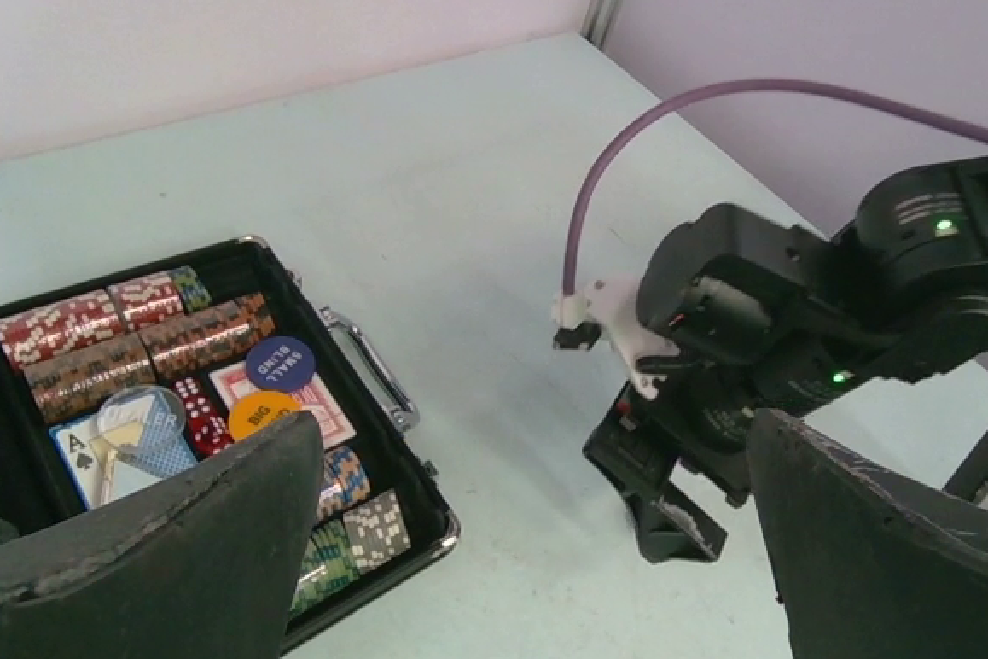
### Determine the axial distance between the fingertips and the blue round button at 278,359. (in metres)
The blue round button at 278,359: 0.241 m.

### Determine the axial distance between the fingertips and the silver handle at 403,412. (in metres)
The silver handle at 403,412: 0.226 m.

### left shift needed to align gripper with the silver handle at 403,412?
yes

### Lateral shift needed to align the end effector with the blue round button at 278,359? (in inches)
It's 7.3 in left.

